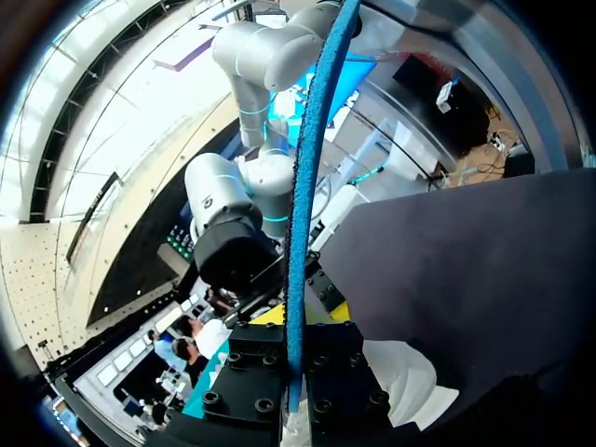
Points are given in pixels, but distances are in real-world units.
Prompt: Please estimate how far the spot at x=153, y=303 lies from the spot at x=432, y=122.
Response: Estimated: 8.3 m.

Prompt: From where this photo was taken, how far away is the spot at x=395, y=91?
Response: Depth: 1.2 m.

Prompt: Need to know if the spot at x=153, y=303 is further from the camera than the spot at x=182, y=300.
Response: No

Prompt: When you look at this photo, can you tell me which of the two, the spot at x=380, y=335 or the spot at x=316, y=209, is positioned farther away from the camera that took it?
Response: The farther one is the spot at x=316, y=209.

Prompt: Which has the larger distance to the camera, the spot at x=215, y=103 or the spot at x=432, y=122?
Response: The spot at x=215, y=103 is more distant.

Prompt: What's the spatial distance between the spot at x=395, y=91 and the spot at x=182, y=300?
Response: About 8.4 m.

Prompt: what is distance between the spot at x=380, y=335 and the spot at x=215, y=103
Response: I get 6.3 m.

